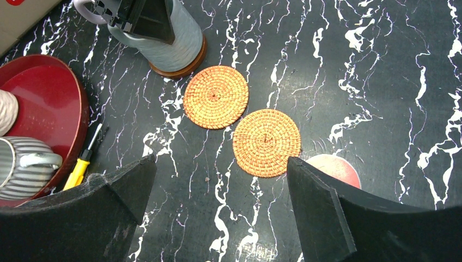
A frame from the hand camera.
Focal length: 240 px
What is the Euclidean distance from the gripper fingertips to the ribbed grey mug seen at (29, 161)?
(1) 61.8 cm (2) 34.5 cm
2

